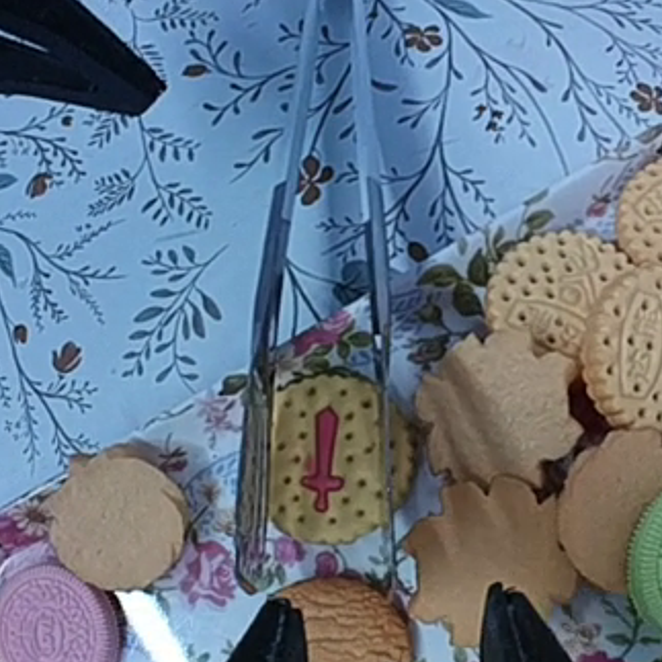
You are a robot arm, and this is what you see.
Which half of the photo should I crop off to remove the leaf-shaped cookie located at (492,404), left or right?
right
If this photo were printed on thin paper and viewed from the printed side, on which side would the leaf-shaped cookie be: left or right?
right
